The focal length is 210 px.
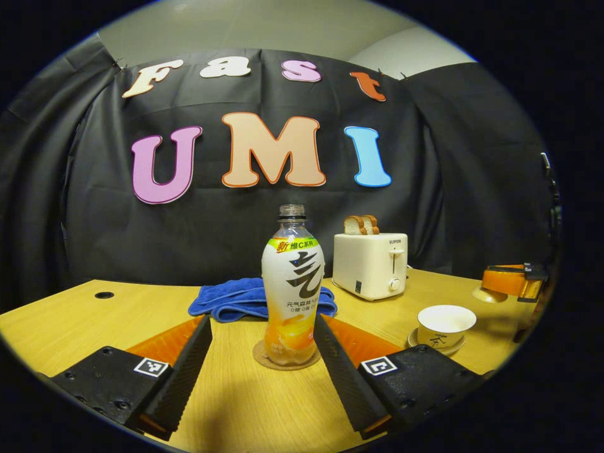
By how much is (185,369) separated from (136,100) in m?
1.008

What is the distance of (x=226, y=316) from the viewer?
12.01 inches

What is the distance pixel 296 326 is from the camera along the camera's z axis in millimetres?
175

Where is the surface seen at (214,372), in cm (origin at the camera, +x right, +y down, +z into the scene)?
(-9.0, 19.2, 15.7)

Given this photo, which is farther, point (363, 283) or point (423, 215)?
point (423, 215)

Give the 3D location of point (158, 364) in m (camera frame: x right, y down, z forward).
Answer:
(-0.058, 0.070, 0.050)

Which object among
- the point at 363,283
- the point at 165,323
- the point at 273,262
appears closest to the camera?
the point at 273,262

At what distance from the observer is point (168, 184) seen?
1.740 ft

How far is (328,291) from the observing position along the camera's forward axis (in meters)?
0.397

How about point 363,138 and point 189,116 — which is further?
point 363,138

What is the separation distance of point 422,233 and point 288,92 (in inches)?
33.93

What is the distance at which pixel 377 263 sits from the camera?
0.389 metres

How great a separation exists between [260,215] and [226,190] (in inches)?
5.59

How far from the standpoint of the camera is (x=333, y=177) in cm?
70.1

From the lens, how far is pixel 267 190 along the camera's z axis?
62.9cm

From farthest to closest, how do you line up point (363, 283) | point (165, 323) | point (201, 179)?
1. point (201, 179)
2. point (363, 283)
3. point (165, 323)

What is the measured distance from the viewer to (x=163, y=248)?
1.722ft

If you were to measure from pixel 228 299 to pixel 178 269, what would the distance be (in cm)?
33.6

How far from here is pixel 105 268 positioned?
42.9 centimetres

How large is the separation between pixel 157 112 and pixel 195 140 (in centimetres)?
25.1

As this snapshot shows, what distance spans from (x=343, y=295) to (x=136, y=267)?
64.4 cm

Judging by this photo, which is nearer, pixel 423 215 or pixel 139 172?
pixel 139 172

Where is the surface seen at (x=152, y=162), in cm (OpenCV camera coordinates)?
(-49.2, -25.8, 51.1)
